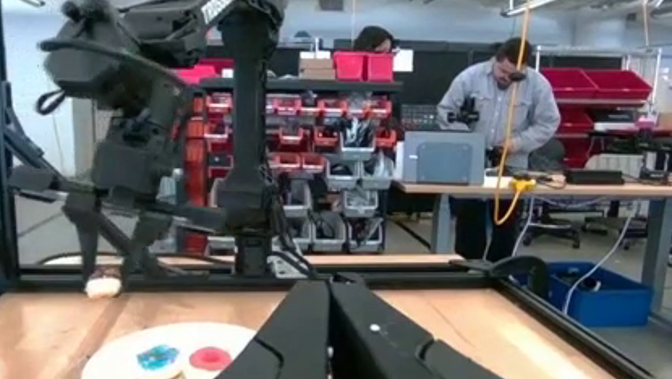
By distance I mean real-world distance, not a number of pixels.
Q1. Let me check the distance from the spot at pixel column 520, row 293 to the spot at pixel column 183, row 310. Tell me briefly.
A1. Around 0.49 m.

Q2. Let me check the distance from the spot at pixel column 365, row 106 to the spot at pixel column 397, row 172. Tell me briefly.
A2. Around 0.37 m.

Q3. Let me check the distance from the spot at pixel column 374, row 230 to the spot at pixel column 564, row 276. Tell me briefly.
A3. Around 1.21 m.

